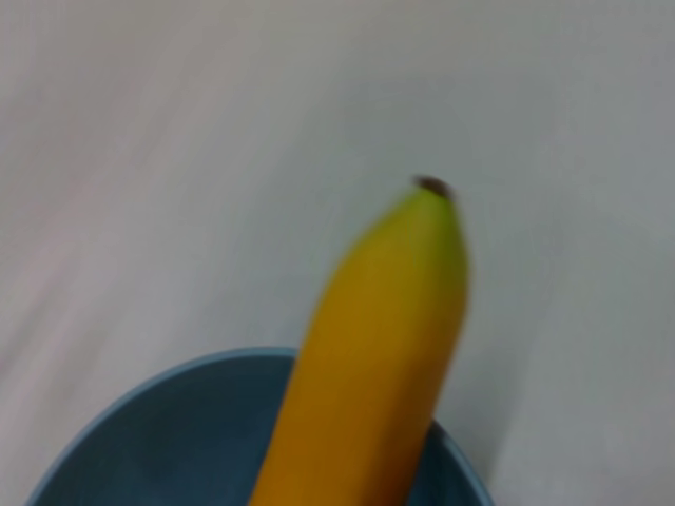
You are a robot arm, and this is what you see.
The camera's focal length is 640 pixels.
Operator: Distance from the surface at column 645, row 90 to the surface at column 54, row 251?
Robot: Approximately 12.1 in
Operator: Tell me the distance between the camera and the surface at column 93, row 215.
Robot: Approximately 13.9 in
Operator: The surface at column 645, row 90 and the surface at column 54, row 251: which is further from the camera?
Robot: The surface at column 54, row 251
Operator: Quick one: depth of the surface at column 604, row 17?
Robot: Approximately 12.6 in
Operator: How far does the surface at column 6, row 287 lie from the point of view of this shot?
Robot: Approximately 13.5 in
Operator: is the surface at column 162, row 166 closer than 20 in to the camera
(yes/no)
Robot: Yes
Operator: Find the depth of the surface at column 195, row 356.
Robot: Approximately 11.3 in
